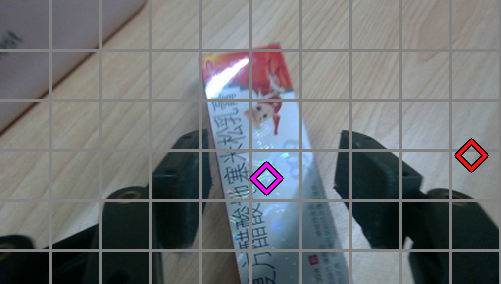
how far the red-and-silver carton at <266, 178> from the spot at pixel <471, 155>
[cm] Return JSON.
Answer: {"estimate_cm": 11.4}
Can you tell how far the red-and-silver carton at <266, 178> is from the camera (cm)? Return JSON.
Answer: {"estimate_cm": 10.2}
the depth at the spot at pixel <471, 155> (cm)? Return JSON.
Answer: {"estimate_cm": 13.3}
